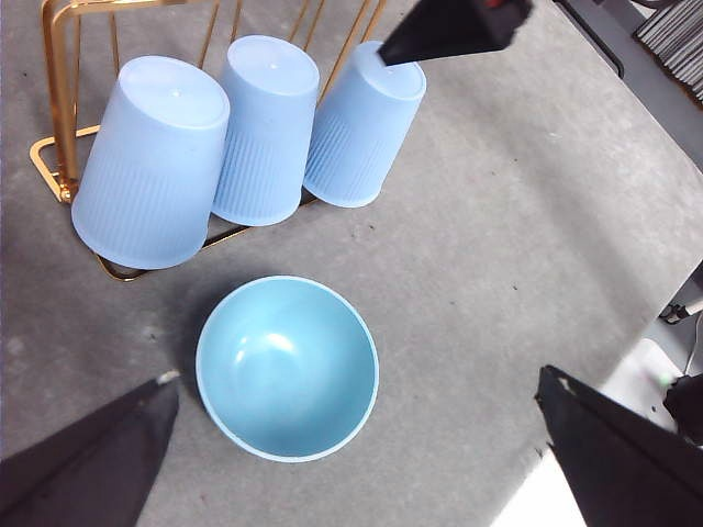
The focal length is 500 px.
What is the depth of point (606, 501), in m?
0.09
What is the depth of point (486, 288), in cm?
50.2
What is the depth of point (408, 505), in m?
0.37
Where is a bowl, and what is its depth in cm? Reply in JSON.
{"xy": [287, 359], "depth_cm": 36.9}
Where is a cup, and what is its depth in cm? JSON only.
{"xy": [140, 211], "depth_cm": 28.7}
